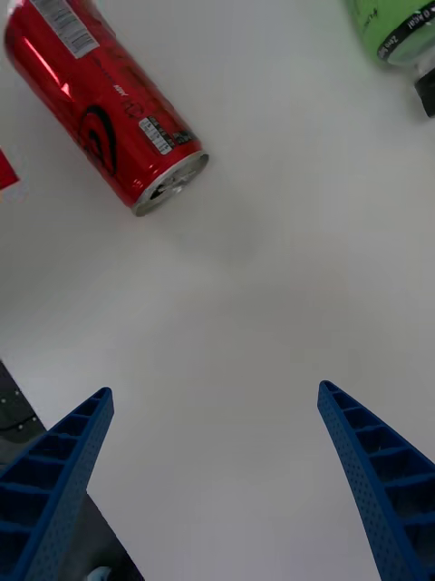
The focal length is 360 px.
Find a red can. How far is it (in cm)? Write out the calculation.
Location: (70, 57)
Opposite edges: (62, 125), (137, 64)
Span in the image = √((137 - 62)² + (125 - 64)²) = 97 px
Real span ≈ 4.7 cm
Depth = focal length × real span / span in the image = 360 × 4.7 / 97 = 17.4 cm
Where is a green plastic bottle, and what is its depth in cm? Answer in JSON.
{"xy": [402, 33], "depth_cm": 17.9}
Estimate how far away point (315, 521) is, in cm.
24.1
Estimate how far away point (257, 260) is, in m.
0.22
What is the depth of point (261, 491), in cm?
23.7
